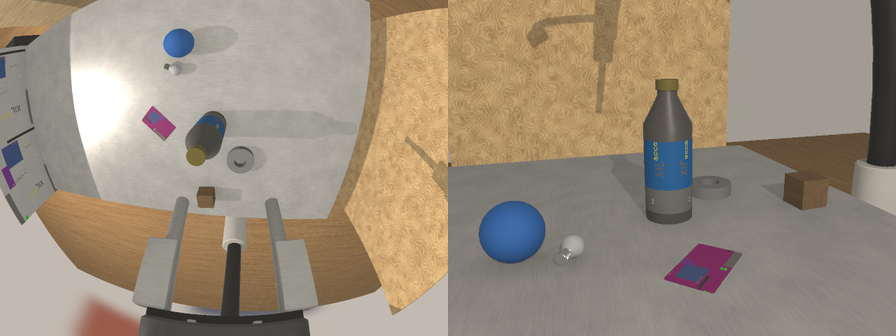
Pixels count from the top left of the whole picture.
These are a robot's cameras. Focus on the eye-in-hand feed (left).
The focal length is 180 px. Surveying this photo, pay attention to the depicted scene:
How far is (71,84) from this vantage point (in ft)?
1.285

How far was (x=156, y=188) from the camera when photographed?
54.6cm

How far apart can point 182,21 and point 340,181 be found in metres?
0.607

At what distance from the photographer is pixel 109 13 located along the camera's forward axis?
29.1cm

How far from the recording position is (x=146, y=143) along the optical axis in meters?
0.473

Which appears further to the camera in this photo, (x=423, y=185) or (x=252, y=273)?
(x=252, y=273)

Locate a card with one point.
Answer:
(158,123)

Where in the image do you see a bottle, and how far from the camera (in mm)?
(205,138), 290 mm

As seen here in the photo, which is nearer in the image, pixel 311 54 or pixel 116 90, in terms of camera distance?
pixel 311 54

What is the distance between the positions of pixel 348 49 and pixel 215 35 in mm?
322

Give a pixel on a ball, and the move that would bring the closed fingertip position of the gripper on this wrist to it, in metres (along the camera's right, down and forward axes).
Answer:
(179, 43), offset (-0.091, -0.274, 0.132)

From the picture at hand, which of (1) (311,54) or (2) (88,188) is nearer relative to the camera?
(1) (311,54)

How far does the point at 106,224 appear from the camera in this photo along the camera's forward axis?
2160 millimetres

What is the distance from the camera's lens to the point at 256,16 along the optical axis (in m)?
0.298

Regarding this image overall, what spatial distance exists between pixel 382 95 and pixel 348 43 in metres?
0.219

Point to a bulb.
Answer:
(174, 68)

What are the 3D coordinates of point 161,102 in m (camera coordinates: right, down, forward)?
(-0.154, -0.163, 0.415)

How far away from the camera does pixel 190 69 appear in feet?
1.220

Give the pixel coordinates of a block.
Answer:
[206,197]

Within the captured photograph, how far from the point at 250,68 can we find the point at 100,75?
40.8 centimetres

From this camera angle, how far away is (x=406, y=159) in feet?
0.989

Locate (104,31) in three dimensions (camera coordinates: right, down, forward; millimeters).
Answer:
(-325, -369, 317)
